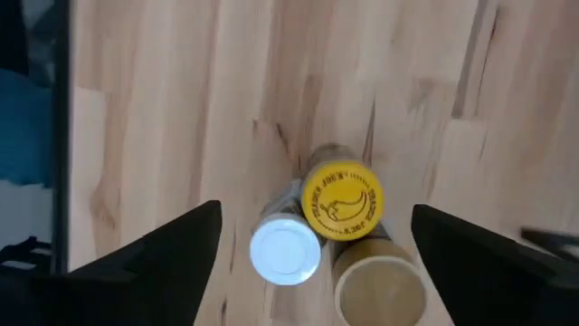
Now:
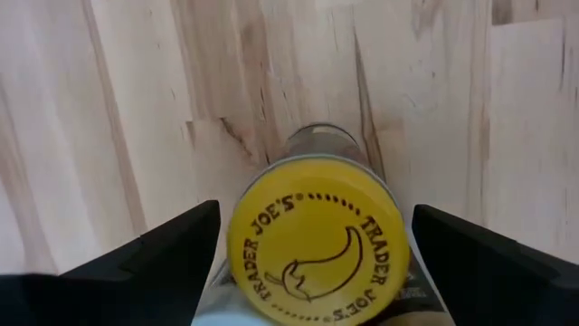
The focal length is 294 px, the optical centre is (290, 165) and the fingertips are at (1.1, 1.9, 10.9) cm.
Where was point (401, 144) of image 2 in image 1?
[384, 169]
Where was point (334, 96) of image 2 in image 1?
[352, 131]
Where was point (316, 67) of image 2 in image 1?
[346, 113]
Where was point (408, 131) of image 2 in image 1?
[390, 163]
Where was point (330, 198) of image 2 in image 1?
[358, 177]
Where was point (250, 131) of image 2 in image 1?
[293, 138]
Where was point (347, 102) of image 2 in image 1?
[359, 136]
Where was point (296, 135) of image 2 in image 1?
[323, 148]
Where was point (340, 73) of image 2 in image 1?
[360, 119]
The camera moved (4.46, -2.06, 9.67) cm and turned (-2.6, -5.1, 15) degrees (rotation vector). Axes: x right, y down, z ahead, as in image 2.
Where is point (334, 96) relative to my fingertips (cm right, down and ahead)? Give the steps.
Match in image 1: (352, 131)
Lens distortion: small
Without the rotation = (352, 131) rotated by (2.6, 5.1, -15) degrees = (367, 98)
Shift in x = 367 - 334 = 33 px
Pixels from centre = 367 - 290 = 77 px
Depth = (focal length · move right - pixels from centre · move ahead) / shift = (294 · 4.46 - 77 · 9.67) / 33 = (1311.24 - 744.59) / 33 = 566.65 / 33 = 17.2 cm
Right of the camera = (x - centre x) · depth / focal length = (334 - 290) · 17.2 / 294 = 2.6 cm
Down from the camera = (y - centre y) · depth / focal length = (96 - 165) · 17.2 / 294 = -4.0 cm
Offset = (right, down, depth) - fingertips = (2.6, -4.0, 17.2) - (1.1, 1.9, 10.9) = (1.5, -5.9, 6.3) cm
Between the fingers? no
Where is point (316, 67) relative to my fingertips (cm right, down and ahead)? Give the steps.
Match in image 1: (346, 113)
Lens distortion: small
Without the rotation = (346, 113) rotated by (2.6, 5.1, -15) degrees = (356, 82)
Shift in x = 356 - 316 = 40 px
Pixels from centre = 356 - 290 = 66 px
Depth = (focal length · move right - pixels from centre · move ahead) / shift = (294 · 4.46 - 66 · 9.67) / 40 = (1311.24 - 638.22) / 40 = 673.02 / 40 = 16.8 cm
Right of the camera = (x - centre x) · depth / focal length = (316 - 290) · 16.8 / 294 = 1.5 cm
Down from the camera = (y - centre y) · depth / focal length = (67 - 165) · 16.8 / 294 = -5.6 cm
Offset = (right, down, depth) - fingertips = (1.5, -5.6, 16.8) - (1.1, 1.9, 10.9) = (0.4, -7.5, 5.9) cm
Between the fingers? no
